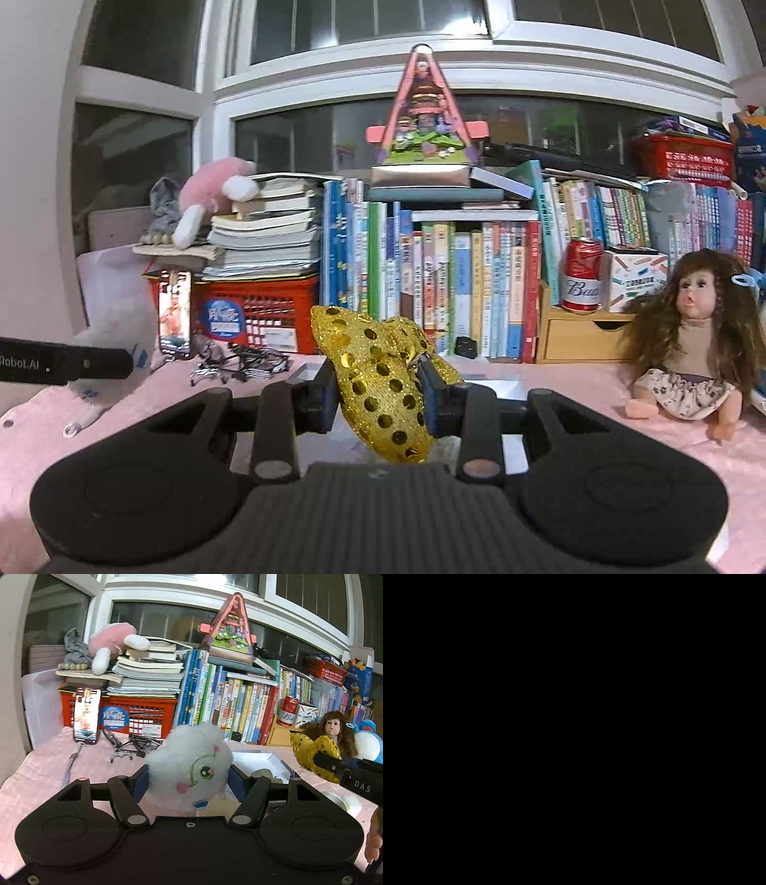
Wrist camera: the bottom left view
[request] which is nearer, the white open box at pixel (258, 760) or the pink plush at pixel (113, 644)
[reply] The pink plush is nearer the lens.
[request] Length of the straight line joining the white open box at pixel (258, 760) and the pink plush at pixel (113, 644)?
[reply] I get 56.0 cm.
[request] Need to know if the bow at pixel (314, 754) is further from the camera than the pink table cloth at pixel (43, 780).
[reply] no
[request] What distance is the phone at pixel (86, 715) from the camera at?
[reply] Approximately 44.5 cm.
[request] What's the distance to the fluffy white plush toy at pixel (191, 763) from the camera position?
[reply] Close to 13.9 cm.
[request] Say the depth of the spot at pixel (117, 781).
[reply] It's 9.3 cm away.
